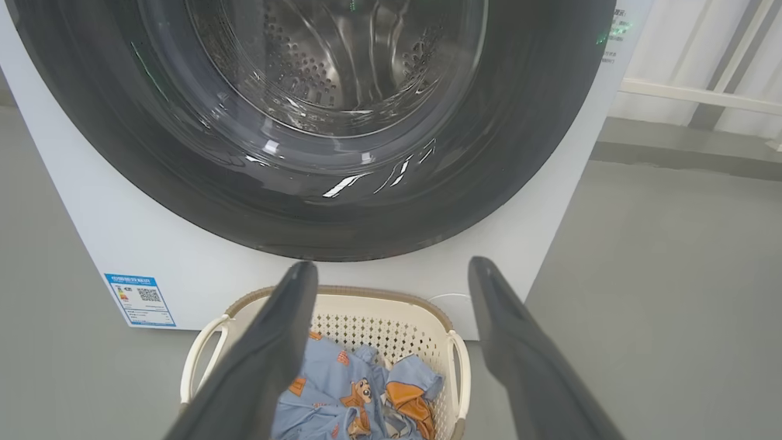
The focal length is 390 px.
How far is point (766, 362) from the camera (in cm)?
64.2
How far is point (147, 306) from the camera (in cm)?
51.8
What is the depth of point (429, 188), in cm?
38.8
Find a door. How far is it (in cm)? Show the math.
Pixel: (527, 126)
Endpoints: (54, 97), (585, 97)
Span in the image = 585 - 54 = 531 px
Actual span ≈ 44.9 cm
Distance from the camera = focal length · actual span / span in the image = 390 · 44.9 / 531 = 33.0 cm
